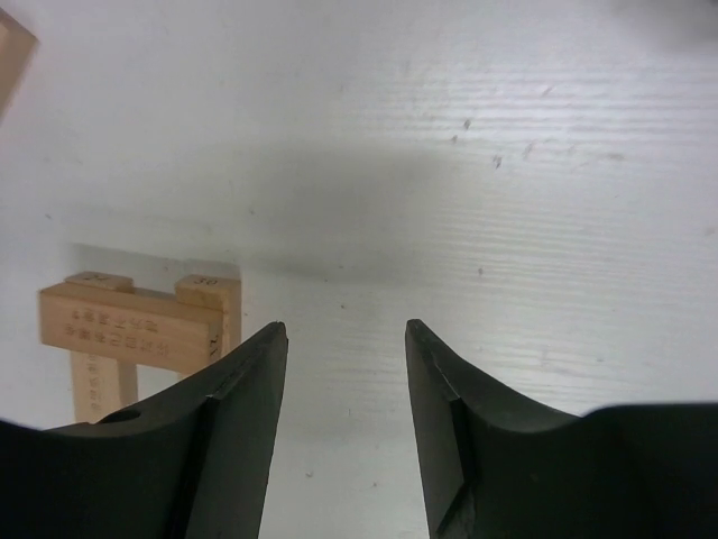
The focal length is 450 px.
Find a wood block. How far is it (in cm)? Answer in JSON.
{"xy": [153, 331], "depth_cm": 17.7}
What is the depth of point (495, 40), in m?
0.160
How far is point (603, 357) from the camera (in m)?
0.184
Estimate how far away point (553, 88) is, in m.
0.162
